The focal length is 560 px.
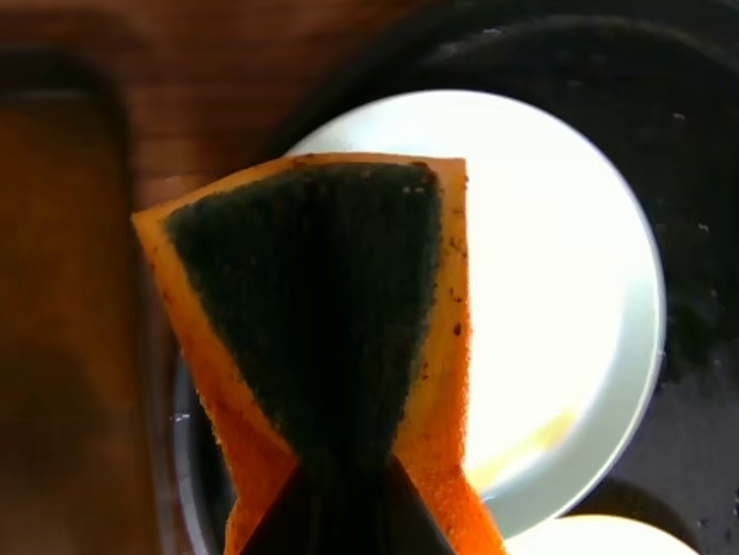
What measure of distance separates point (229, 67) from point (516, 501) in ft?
0.707

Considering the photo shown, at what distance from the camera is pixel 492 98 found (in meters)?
0.210

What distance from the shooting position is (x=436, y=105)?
8.24 inches

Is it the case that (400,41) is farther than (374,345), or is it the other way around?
(400,41)

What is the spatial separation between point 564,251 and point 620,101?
2.75 inches

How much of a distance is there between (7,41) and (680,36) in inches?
10.67

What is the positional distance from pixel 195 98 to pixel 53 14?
5.7 centimetres

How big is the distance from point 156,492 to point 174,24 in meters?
0.183

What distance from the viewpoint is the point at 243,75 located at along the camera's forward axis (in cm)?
21.3

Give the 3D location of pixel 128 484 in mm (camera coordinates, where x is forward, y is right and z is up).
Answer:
(216, -97, -83)

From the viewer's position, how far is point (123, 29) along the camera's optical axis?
0.203 meters

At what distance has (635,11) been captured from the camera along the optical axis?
0.781 feet

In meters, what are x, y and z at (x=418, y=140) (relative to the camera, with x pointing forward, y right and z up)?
(0.219, 0.019, 0.053)

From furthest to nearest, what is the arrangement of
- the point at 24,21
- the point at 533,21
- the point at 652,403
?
1. the point at 652,403
2. the point at 533,21
3. the point at 24,21

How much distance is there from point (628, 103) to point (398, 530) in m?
0.234

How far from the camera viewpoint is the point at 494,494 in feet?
0.801

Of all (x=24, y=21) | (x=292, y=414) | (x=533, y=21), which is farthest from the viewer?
(x=533, y=21)

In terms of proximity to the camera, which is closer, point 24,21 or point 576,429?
point 24,21

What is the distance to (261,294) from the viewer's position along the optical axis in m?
0.089

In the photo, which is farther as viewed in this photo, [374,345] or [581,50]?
[581,50]

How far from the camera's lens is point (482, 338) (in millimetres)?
238

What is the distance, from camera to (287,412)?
0.085m

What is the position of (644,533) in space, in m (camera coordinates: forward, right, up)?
(0.254, 0.125, -0.117)
